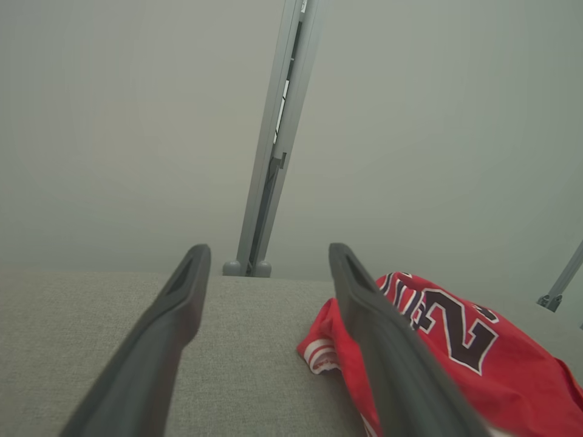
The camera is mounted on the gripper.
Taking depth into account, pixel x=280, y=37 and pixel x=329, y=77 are one hundred seventeen millimetres apart.
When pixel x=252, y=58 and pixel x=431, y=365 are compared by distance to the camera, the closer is pixel x=431, y=365.
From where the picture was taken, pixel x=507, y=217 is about eight hundred seventeen millimetres away.
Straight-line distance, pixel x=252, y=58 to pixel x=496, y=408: five hundred seventy-six millimetres.
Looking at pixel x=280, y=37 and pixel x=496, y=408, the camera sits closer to pixel x=496, y=408.
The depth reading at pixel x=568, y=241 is eight hundred ninety-nine millimetres.
